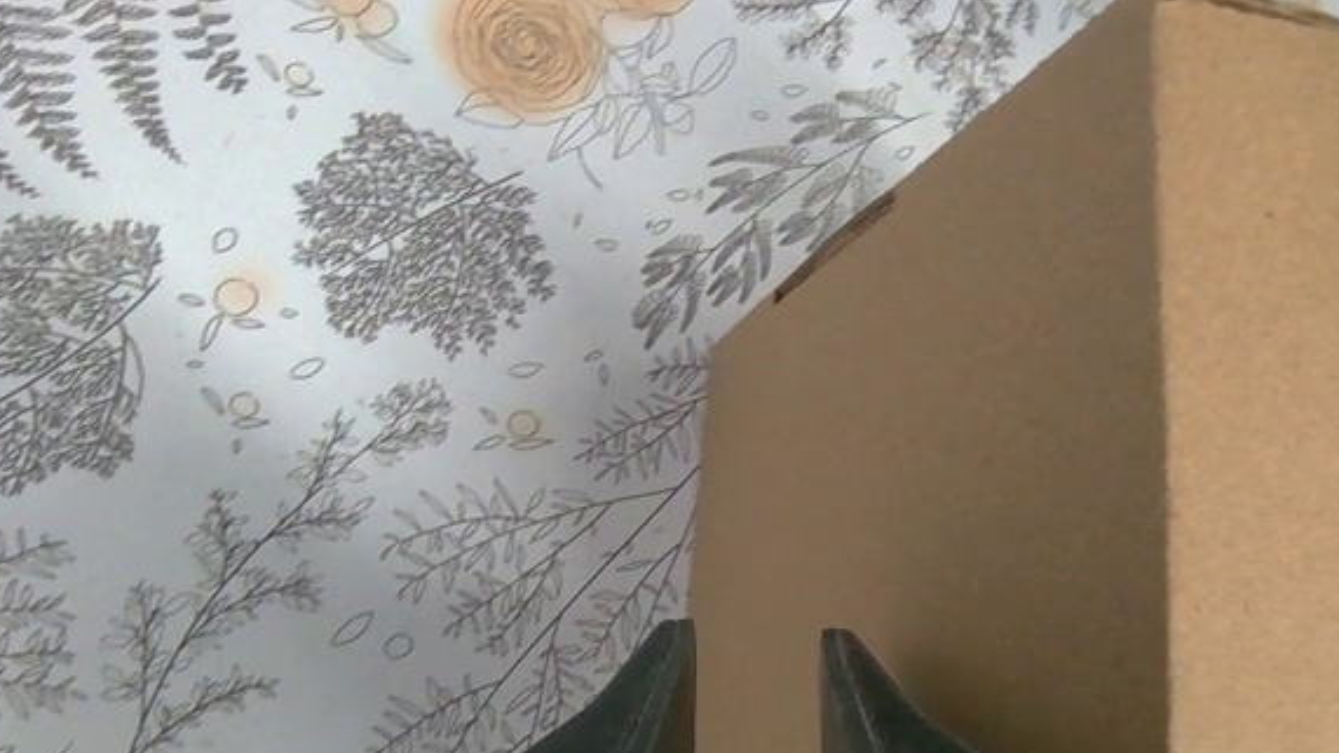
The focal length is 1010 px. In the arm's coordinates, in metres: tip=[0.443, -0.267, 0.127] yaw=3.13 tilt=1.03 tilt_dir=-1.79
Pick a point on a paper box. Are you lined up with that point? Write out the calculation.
Paper box: pixel (1154, 442)
Going straight down, the gripper lands at: (616, 641)
Error right in the image: about 0.021 m
Error up in the image: about 0.020 m
Image right, in the arm's axes = (cos(yaw), sin(yaw)) = (cos(3.13), sin(3.13)) = (-1.000, 0.012)
Image up, in the arm's axes = (-sin(yaw), cos(yaw)) = (-0.012, -1.000)
Move = error right * image right + error up * image up = 0.021 * (-1.000, 0.012) + 0.020 * (-0.012, -1.000) = (-0.021, -0.020) m
New position = tip + move = (0.443, -0.267) + (-0.021, -0.020) = (0.422, -0.287) m
Length of the move = sqrt((-0.021)^2 + (-0.020)^2) = 0.029 m
Lined up (within 0.02 m)? 0.029 >= 0.02, so no
